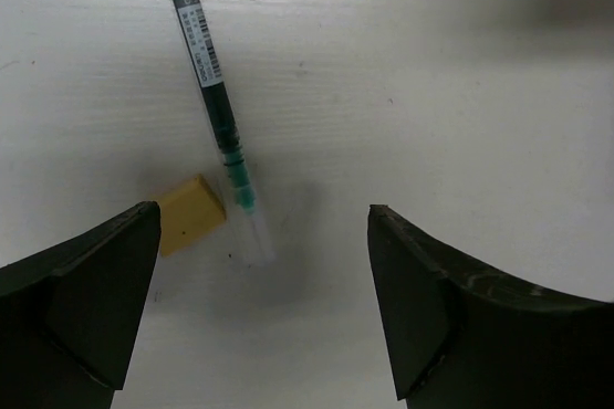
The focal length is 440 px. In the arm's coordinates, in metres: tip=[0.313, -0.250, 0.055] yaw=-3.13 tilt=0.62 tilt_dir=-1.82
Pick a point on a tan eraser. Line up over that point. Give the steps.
Tan eraser: pixel (188, 213)
Where the gripper would land: (249, 180)
Offset right in the picture ≈ -0.026 m
Offset up in the picture ≈ -0.012 m
Picture right, in the arm's axes = (cos(yaw), sin(yaw)) = (cos(-3.13), sin(-3.13)) = (-1.000, -0.012)
Picture up, in the arm's axes = (-sin(yaw), cos(yaw)) = (0.012, -1.000)
Move = offset right × picture right + offset up × picture up = -0.026 × (-1.000, -0.012) + (-0.012) × (0.012, -1.000) = (0.026, 0.012) m
Goal = tip + move = (0.313, -0.250) + (0.026, 0.012) = (0.339, -0.238) m
Length of the move = √(0.026² + 0.012²) = 0.029 m
Lined up already (within 0.02 m)? 0.029 ≥ 0.02, so no
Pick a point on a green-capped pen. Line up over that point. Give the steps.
Green-capped pen: pixel (208, 77)
Where the gripper would land: (249, 180)
Offset right in the picture ≈ -0.016 m
Offset up in the picture ≈ 0.043 m
Picture right, in the arm's axes = (cos(yaw), sin(yaw)) = (cos(-3.13), sin(-3.13)) = (-1.000, -0.012)
Picture up, in the arm's axes = (-sin(yaw), cos(yaw)) = (0.012, -1.000)
Move = offset right × picture right + offset up × picture up = -0.016 × (-1.000, -0.012) + 0.043 × (0.012, -1.000) = (0.017, -0.043) m
Goal = tip + move = (0.313, -0.250) + (0.017, -0.043) = (0.330, -0.293) m
Length of the move = √(0.017² + (-0.043)²) = 0.046 m
Lined up already (within 0.02 m)? 0.046 ≥ 0.02, so no
